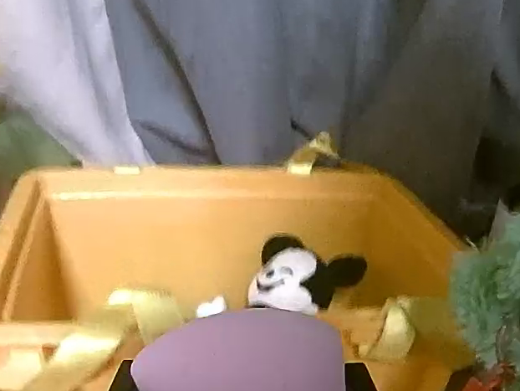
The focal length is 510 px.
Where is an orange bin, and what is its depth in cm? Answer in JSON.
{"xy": [186, 232], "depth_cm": 38.9}
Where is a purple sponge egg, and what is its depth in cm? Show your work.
Position in the image: (250, 387)
Edges: (139, 390), (344, 390)
Size in the image = 344 - 139 = 205 px
Physical size ≈ 4.3 cm
Depth = focal length · physical size / size in the image = 510 · 4.3 / 205 = 10.7 cm
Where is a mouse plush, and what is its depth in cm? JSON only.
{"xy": [292, 277], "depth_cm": 36.0}
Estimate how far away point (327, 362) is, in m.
0.103
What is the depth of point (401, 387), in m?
0.286
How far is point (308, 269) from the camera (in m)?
0.364
